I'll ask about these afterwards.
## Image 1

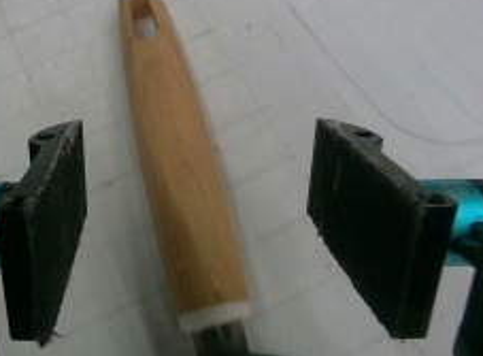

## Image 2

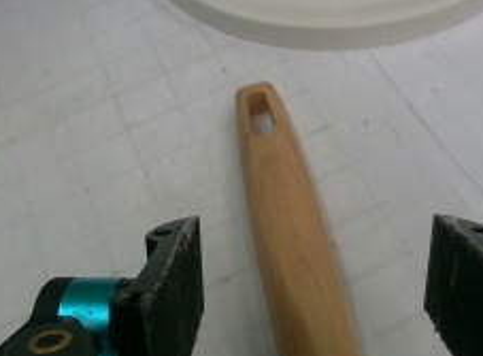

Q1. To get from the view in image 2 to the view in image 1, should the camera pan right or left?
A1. Right.

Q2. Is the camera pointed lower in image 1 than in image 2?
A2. Yes.

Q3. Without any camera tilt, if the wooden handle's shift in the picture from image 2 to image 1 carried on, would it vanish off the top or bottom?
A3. Top.

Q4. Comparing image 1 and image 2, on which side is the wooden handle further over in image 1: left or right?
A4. Left.

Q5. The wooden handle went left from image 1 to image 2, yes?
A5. No.

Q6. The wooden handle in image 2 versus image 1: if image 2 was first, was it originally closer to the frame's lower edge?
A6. Yes.

